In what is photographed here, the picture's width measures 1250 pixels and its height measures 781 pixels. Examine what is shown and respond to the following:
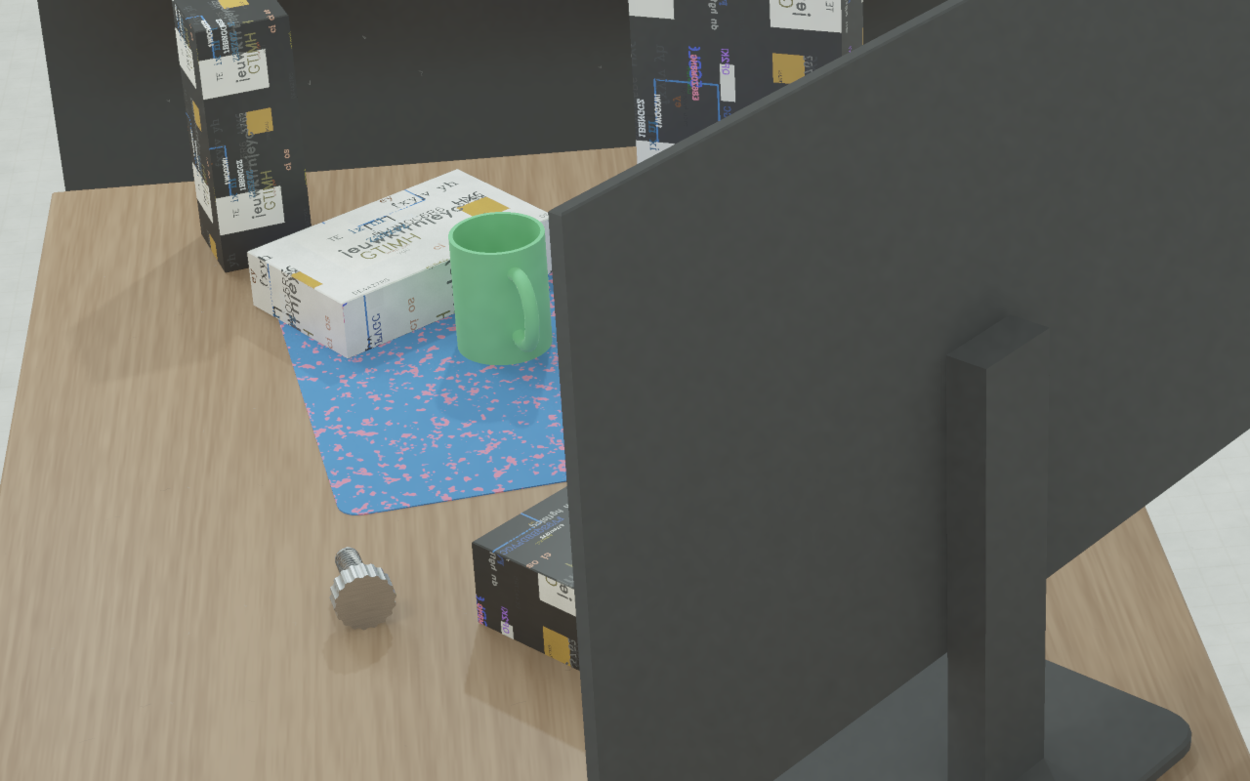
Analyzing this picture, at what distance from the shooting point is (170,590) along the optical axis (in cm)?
203.2

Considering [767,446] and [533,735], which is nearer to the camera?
[767,446]

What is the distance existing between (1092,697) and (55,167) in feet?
9.523

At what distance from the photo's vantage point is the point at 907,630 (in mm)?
1715

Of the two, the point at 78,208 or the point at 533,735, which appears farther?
the point at 78,208

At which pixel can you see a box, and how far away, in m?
[375,264], 2.312 m

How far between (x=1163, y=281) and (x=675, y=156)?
1.509 feet

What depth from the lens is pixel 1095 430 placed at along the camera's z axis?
1.804 m

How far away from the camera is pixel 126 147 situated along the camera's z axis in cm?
270.8

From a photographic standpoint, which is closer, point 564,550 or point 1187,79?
point 1187,79

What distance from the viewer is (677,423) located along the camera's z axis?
1507 mm

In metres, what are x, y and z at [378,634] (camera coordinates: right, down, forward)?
(-0.149, 0.147, 1.976)

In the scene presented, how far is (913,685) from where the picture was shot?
188.1cm

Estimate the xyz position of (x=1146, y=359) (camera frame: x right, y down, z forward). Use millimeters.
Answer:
(291, -17, 1825)

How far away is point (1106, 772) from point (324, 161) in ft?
3.725

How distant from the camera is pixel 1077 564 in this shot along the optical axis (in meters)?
2.004

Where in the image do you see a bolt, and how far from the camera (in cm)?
(360,592), 196.8 cm

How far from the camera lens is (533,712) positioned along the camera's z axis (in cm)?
189.5

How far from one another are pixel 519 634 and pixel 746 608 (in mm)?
383
